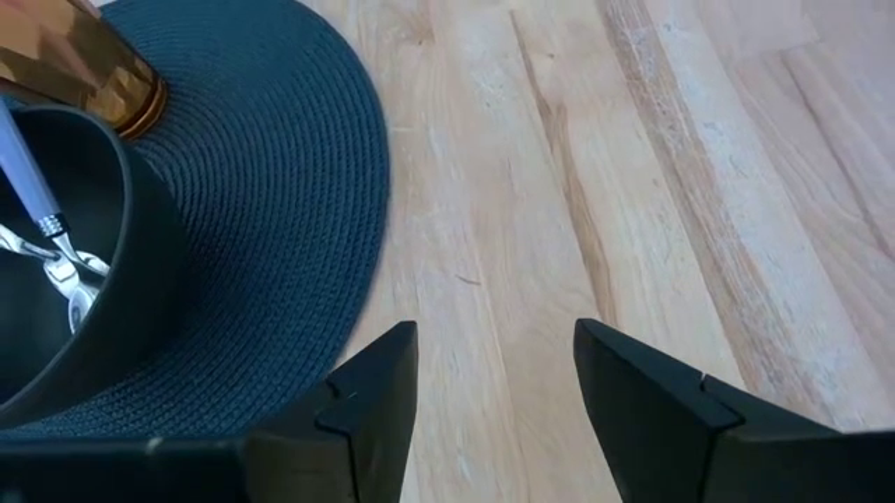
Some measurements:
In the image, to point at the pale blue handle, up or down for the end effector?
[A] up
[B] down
A
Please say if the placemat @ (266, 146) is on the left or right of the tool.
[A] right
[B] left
B
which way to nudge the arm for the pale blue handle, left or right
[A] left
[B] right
A
